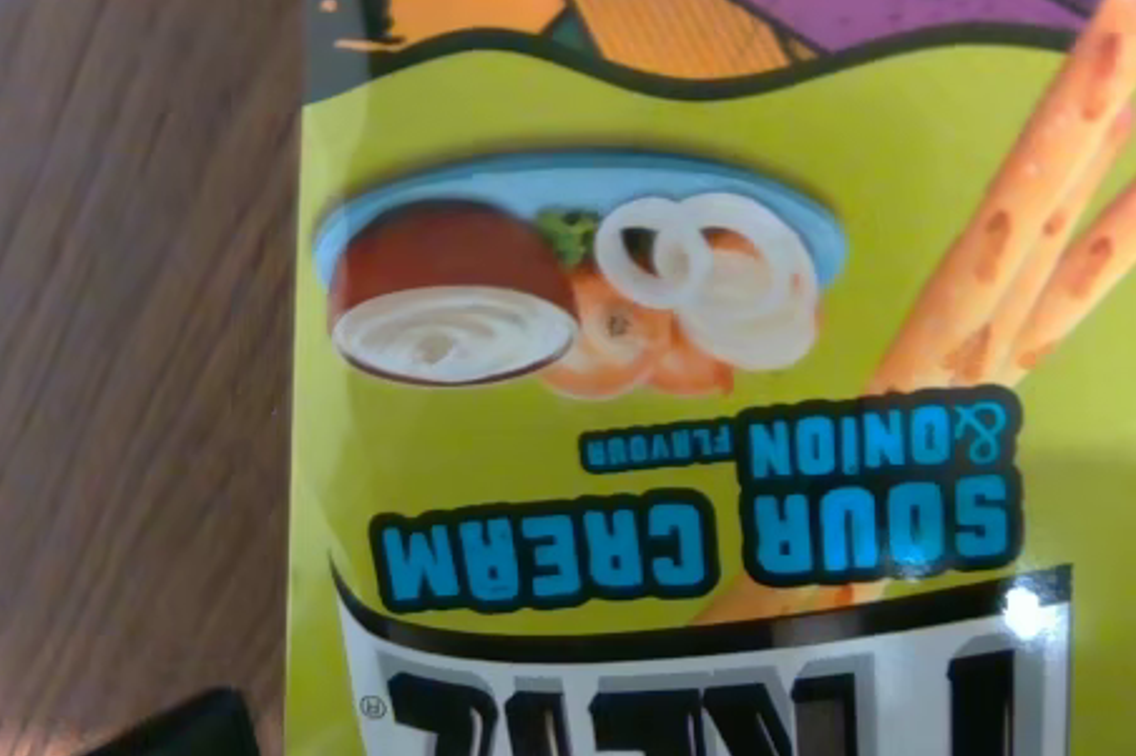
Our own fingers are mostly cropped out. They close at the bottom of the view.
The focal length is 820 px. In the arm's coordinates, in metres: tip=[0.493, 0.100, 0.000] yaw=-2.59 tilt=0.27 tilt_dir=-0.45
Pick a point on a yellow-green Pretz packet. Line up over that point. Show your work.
Yellow-green Pretz packet: pixel (810, 282)
Going straight down, the gripper lands at: (630, 733)
Error right in the picture ≈ 0.017 m
Error up in the picture ≈ 0.052 m
Picture right, in the arm's axes = (cos(yaw), sin(yaw)) = (cos(-2.59), sin(-2.59)) = (-0.852, -0.524)
Picture up, in the arm's axes = (-sin(yaw), cos(yaw)) = (0.524, -0.852)
Move = error right · picture right + error up · picture up = 0.017 · (-0.852, -0.524) + 0.052 · (0.524, -0.852) = (0.013, -0.053) m
New position = tip + move = (0.493, 0.100) + (0.013, -0.053) = (0.506, 0.047) m
Distance to move = √(0.013² + (-0.053)²) = 0.055 m
Lined up before the move (within 0.02 m)? 0.055 ≥ 0.02, so no
